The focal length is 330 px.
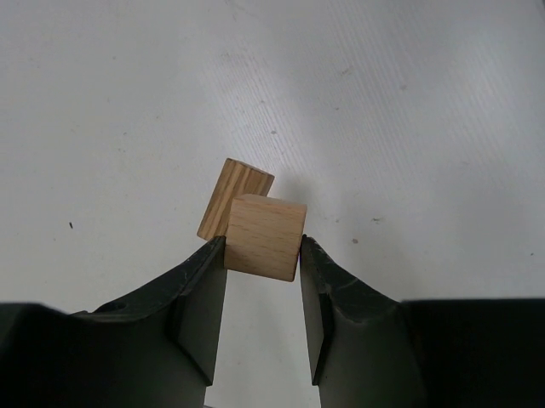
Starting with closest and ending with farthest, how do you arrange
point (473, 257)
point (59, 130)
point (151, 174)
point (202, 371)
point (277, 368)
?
point (202, 371), point (473, 257), point (277, 368), point (151, 174), point (59, 130)

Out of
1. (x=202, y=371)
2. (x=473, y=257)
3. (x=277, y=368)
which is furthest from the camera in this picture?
(x=277, y=368)

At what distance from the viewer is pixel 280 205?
13.3cm

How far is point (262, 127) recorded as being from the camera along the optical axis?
1.075ft

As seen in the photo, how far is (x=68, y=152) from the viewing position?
38.7cm

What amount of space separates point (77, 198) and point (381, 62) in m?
0.358

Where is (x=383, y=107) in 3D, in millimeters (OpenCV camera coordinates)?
(98, -91, 299)

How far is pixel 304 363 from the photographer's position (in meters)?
0.326

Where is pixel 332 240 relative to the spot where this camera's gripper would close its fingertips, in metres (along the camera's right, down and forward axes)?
(0.060, 0.014, 0.166)

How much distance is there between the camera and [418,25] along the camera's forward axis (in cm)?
29.0

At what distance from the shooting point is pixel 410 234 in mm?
298

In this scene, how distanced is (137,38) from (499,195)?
15.34 inches

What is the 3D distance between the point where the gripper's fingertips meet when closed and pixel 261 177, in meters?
0.084

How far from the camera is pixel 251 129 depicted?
33.0cm

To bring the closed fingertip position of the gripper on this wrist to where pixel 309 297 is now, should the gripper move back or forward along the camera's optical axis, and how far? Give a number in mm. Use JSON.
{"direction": "back", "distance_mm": 42}

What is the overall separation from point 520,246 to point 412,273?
0.293ft

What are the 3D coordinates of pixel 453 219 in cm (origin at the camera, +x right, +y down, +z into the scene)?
(15.6, 1.0, 28.9)

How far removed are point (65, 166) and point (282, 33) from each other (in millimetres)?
289

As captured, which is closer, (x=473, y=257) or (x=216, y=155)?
(x=473, y=257)

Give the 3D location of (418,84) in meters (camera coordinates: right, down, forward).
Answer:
(0.126, -0.110, 0.291)

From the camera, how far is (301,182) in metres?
0.320

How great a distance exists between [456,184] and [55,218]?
1.424 ft

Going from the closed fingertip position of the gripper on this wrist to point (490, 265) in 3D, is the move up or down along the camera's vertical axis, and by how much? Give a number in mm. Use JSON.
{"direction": "down", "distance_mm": 33}

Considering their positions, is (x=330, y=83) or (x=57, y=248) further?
(x=57, y=248)

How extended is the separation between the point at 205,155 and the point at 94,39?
193 mm

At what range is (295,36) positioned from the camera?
316mm

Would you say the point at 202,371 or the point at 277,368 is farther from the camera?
the point at 277,368
